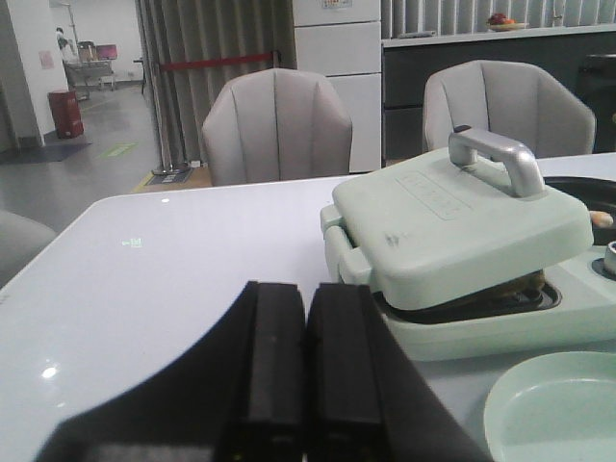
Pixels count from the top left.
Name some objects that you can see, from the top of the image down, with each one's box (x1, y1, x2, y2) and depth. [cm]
- beige upholstered chair: [424, 61, 596, 158], 138.0 cm
- beige upholstered chair: [202, 68, 352, 186], 163.4 cm
- light green electric grill: [321, 129, 616, 360], 35.0 cm
- beige upholstered chair: [0, 211, 56, 288], 71.0 cm
- light green plate: [484, 351, 616, 462], 34.2 cm

